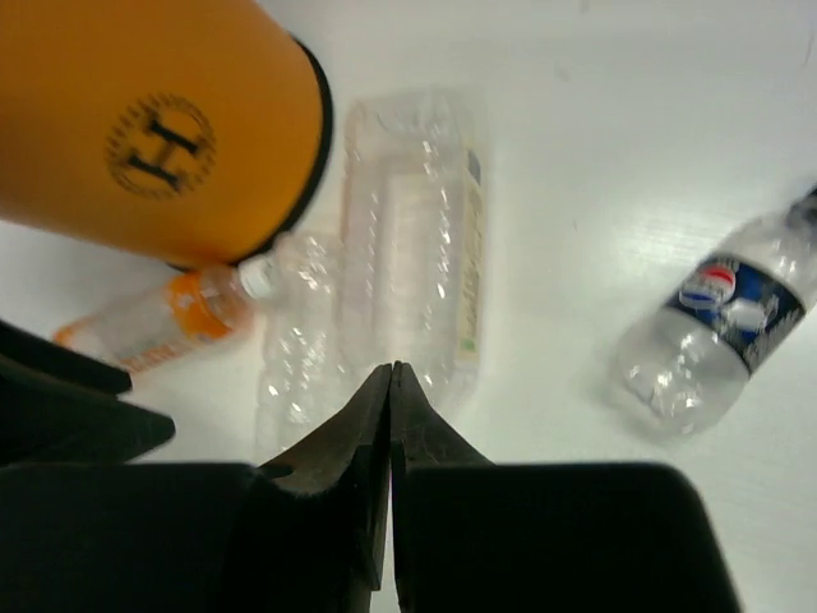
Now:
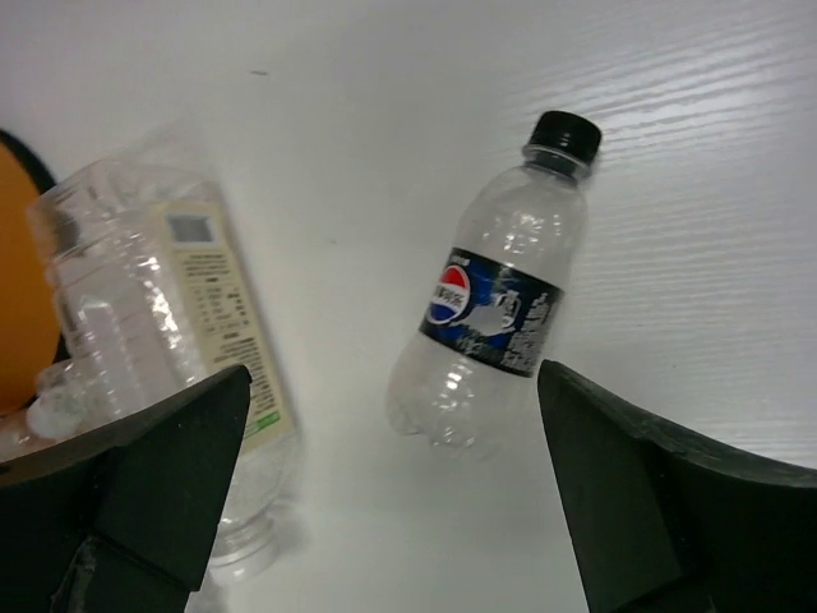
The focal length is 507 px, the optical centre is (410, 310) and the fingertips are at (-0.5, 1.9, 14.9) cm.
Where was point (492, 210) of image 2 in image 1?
[767, 236]
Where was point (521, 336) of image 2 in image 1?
[765, 339]
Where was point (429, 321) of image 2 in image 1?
[681, 301]
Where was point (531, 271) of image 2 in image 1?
[792, 289]
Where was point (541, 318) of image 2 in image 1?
[784, 330]
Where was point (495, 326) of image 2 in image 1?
[753, 320]
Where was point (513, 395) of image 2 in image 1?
[735, 386]
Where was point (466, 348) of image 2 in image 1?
[720, 329]
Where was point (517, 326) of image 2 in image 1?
[767, 328]
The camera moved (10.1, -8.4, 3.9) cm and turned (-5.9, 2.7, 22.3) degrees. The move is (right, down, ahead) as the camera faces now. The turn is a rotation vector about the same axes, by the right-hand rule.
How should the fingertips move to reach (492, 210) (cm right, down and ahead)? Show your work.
In image 1: (767, 236)
Lens distortion: small
Without the rotation = (767, 236) rotated by (5.9, -2.7, -22.3) degrees = (680, 59)
Shift in x = 680 - 492 = 188 px
Pixels from centre = 680 - 410 = 270 px
Depth = (focal length * move right - pixels from centre * move ahead) / shift = (507 * 10.1 - 270 * 3.9) / 188 = (5120.7 - 1053) / 188 = 4067.7 / 188 = 21.6 cm
Right of the camera = (x - centre x) * depth / focal length = (492 - 410) * 21.6 / 507 = 3.5 cm
Down from the camera = (y - centre y) * depth / focal length = (210 - 310) * 21.6 / 507 = -4.3 cm
Offset = (right, down, depth) - fingertips = (3.5, -4.3, 21.6) - (-0.5, 1.9, 14.9) = (4.0, -6.2, 6.7) cm
Would closing now pinch that exact spot? no
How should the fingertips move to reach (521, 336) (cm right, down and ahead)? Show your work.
In image 1: (765, 339)
Lens distortion: small
Without the rotation = (765, 339) rotated by (5.9, -2.7, -22.3) degrees = (710, 158)
Shift in x = 710 - 521 = 189 px
Pixels from centre = 710 - 410 = 300 px
Depth = (focal length * move right - pixels from centre * move ahead) / shift = (507 * 10.1 - 300 * 3.9) / 189 = (5120.7 - 1170) / 189 = 3950.7 / 189 = 20.9 cm
Right of the camera = (x - centre x) * depth / focal length = (521 - 410) * 20.9 / 507 = 4.6 cm
Down from the camera = (y - centre y) * depth / focal length = (336 - 310) * 20.9 / 507 = 1.1 cm
Offset = (right, down, depth) - fingertips = (4.6, 1.1, 20.9) - (-0.5, 1.9, 14.9) = (5.1, -0.8, 6.0) cm
Would closing now pinch that exact spot? no
